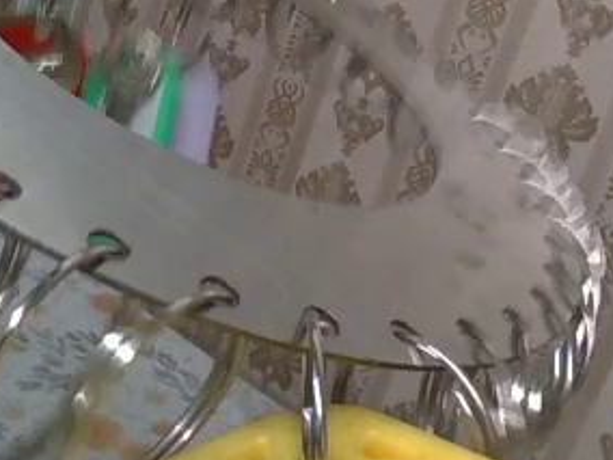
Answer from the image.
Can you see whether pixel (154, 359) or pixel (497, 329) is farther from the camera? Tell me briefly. Pixel (154, 359) is further.
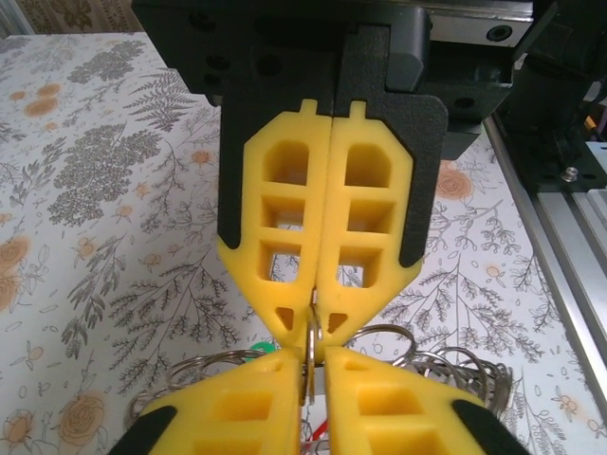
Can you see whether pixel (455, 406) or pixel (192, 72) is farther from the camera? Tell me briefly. Pixel (192, 72) is further.
